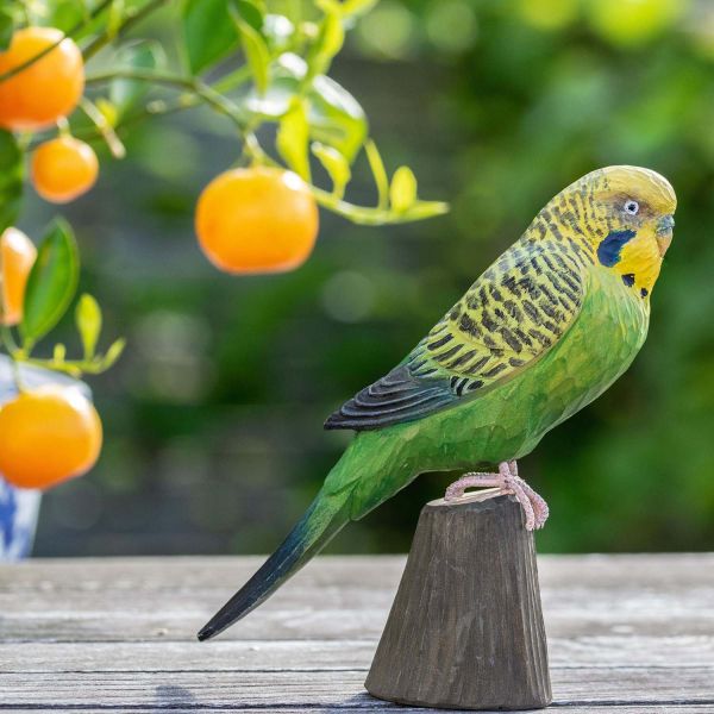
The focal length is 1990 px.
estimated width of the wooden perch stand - 1.6 in
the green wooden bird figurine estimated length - 7.1 in
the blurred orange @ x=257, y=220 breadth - 1.4 in
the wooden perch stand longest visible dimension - 2.4 in
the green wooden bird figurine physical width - 1.7 in
